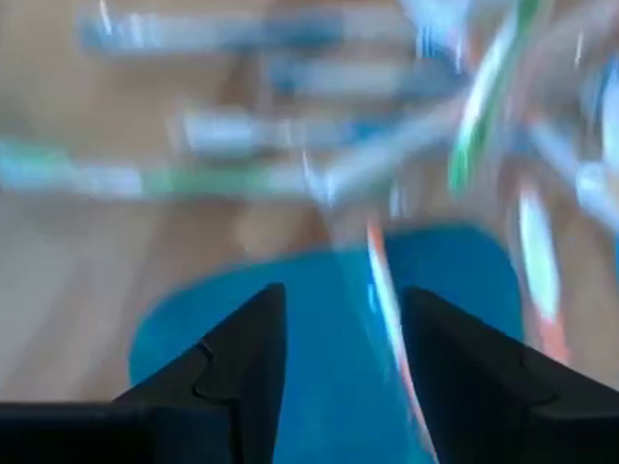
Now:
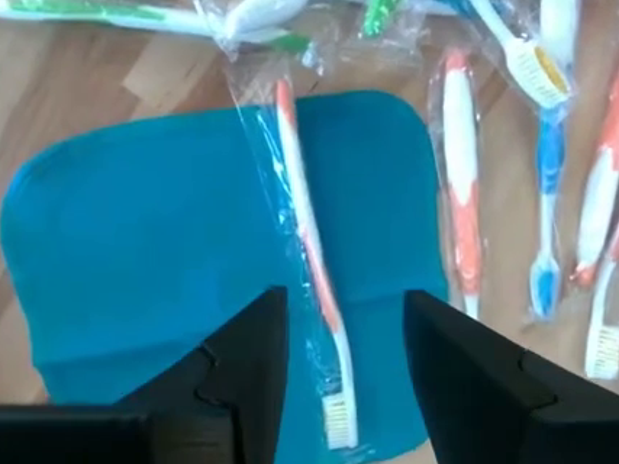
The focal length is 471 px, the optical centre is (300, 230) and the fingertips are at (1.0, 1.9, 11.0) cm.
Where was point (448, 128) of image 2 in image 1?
[527, 251]
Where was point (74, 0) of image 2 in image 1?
[193, 177]
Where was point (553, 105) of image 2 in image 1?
out of view
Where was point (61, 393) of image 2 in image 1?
out of view
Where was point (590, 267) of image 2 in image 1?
out of view
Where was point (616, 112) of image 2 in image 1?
out of view
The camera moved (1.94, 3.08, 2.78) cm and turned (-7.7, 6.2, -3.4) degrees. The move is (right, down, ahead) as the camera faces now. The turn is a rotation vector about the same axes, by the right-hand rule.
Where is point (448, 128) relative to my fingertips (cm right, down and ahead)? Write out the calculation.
In image 1: (527, 251)
Lens distortion: small
Without the rotation = (527, 251) rotated by (7.7, -6.2, 3.4) degrees = (468, 199)
Parallax in y = 199 - 128 = 71 px
Pixels from centre = 199 - 230 = -31 px
Depth = (focal length * move down - pixels from centre * move ahead) / parallax = (471 * 3.08 - (-31) * 2.78) / 71 = (1450.68 - (-86.18)) / 71 = 1536.86 / 71 = 21.6 cm
Right of the camera = (x - centre x) * depth / focal length = (448 - 300) * 21.6 / 471 = 6.8 cm
Down from the camera = (y - centre y) * depth / focal length = (128 - 230) * 21.6 / 471 = -4.7 cm
Offset = (right, down, depth) - fingertips = (6.8, -4.7, 21.6) - (1.0, 1.9, 11.0) = (5.8, -6.6, 10.6) cm
If I closed now, would that point be between the fingertips? no
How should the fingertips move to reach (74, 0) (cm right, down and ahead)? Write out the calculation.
In image 1: (193, 177)
Lens distortion: small
Without the rotation = (193, 177) rotated by (7.7, -6.2, 3.4) degrees = (140, 100)
Parallax in y = 100 - 0 = 100 px
Pixels from centre = 100 - 230 = -130 px
Depth = (focal length * move down - pixels from centre * move ahead) / parallax = (471 * 3.08 - (-130) * 2.78) / 100 = (1450.68 - (-361.4)) / 100 = 1812.08 / 100 = 18.1 cm
Right of the camera = (x - centre x) * depth / focal length = (74 - 300) * 18.1 / 471 = -8.7 cm
Down from the camera = (y - centre y) * depth / focal length = (0 - 230) * 18.1 / 471 = -8.8 cm
Offset = (right, down, depth) - fingertips = (-8.7, -8.8, 18.1) - (1.0, 1.9, 11.0) = (-9.7, -10.7, 7.1) cm
If I closed now, would that point be between the fingertips? no
